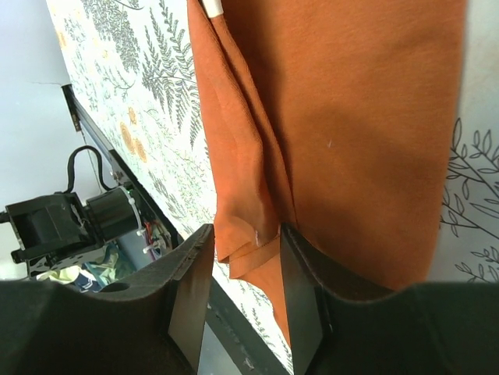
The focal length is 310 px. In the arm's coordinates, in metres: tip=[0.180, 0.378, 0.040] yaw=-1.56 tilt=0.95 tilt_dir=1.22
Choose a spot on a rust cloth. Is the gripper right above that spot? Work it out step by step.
Rust cloth: pixel (328, 97)
Spot straight below the gripper: (257, 225)
Offset right in the image ≈ 0.020 m
Offset up in the image ≈ 0.065 m
Image right, in the arm's axes = (cos(yaw), sin(yaw)) = (cos(-1.56), sin(-1.56)) = (0.011, -1.000)
Image up, in the arm's axes = (-sin(yaw), cos(yaw)) = (1.000, 0.011)
Move = offset right * image right + offset up * image up = 0.020 * (0.011, -1.000) + 0.065 * (1.000, 0.011) = (0.065, -0.019) m
Goal = tip + move = (0.180, 0.378) + (0.065, -0.019) = (0.245, 0.359) m
Length of the move = sqrt(0.065^2 + (-0.019)^2) = 0.068 m
Lined up (within 0.02 m)? 0.068 >= 0.02, so no
